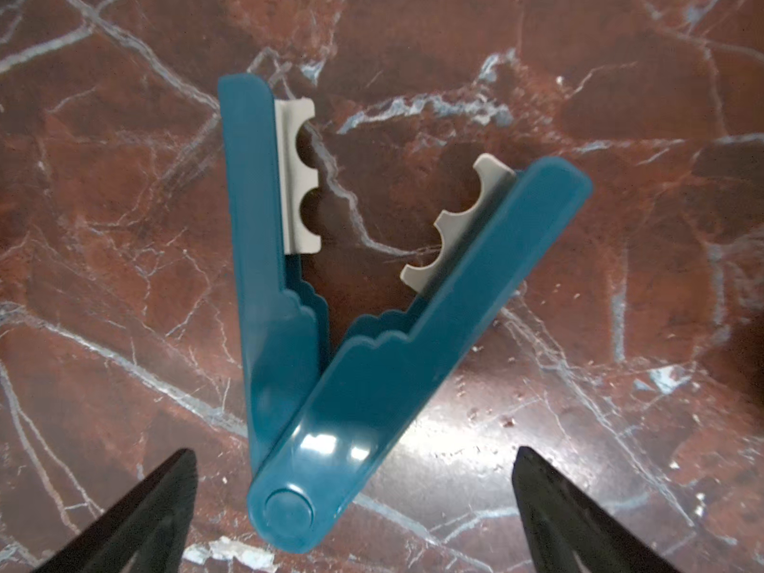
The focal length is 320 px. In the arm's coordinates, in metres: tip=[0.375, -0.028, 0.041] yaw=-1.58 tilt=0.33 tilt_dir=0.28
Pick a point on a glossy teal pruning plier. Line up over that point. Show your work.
Glossy teal pruning plier: pixel (343, 377)
Where the gripper would land: (354, 457)
Error right in the image ≈ -0.003 m
Error up in the image ≈ 0.024 m
Image right, in the arm's axes = (cos(yaw), sin(yaw)) = (cos(-1.58), sin(-1.58)) = (-0.009, -1.000)
Image up, in the arm's axes = (-sin(yaw), cos(yaw)) = (1.000, -0.009)
Move = error right · image right + error up · image up = -0.003 · (-0.009, -1.000) + 0.024 · (1.000, -0.009) = (0.024, 0.003) m
Target = tip + move = (0.375, -0.028) + (0.024, 0.003) = (0.399, -0.025) m
Length of the move = √(0.024² + 0.003²) = 0.024 m
Lined up before moving (within 0.02 m)? 0.024 ≥ 0.02, so no
